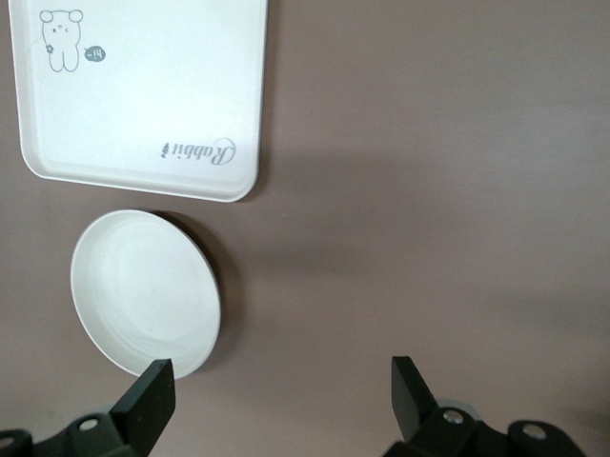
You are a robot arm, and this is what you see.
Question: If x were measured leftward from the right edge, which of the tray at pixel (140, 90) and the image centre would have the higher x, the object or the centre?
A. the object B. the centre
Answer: A. the object

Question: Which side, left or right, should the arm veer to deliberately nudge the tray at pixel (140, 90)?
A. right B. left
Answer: B. left

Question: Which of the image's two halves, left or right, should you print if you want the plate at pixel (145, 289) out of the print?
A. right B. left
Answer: A. right

